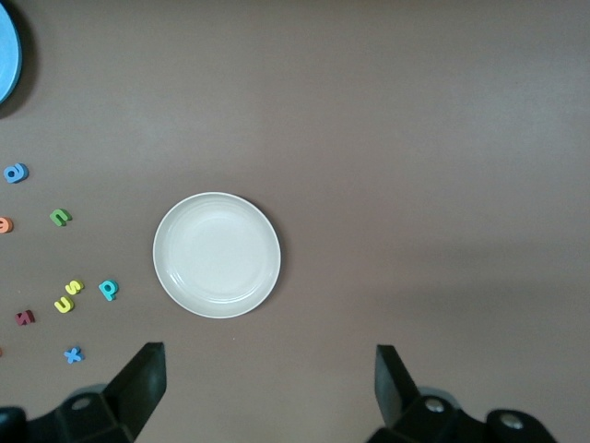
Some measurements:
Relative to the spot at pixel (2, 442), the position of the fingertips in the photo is higher.
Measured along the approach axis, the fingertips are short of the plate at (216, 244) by 15.8 inches.
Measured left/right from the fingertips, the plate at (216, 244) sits 4.5 inches to the left.
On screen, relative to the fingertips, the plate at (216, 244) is higher.
